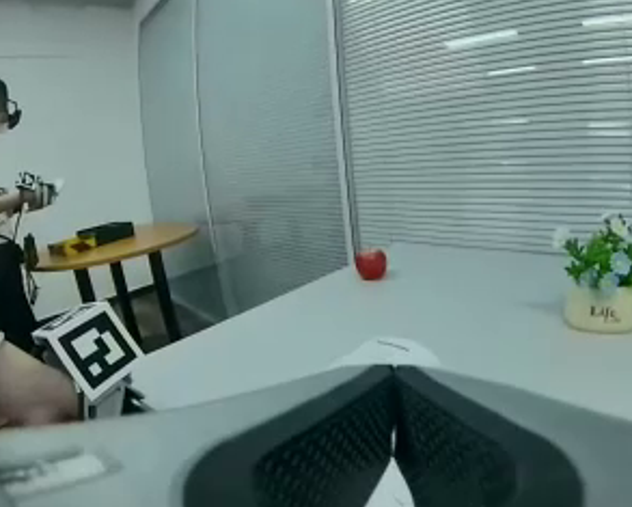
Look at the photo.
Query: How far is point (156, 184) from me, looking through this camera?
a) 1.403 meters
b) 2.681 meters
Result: b)
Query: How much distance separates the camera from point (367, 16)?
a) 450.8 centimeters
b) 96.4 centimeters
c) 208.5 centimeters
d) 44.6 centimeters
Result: b)
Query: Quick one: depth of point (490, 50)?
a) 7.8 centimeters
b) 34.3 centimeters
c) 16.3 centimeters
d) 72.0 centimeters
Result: d)
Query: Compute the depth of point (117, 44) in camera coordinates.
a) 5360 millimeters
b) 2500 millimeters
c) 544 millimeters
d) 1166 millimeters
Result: b)
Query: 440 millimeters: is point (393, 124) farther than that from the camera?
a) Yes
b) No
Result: a)
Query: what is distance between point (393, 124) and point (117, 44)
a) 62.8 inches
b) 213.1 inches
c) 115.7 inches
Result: c)
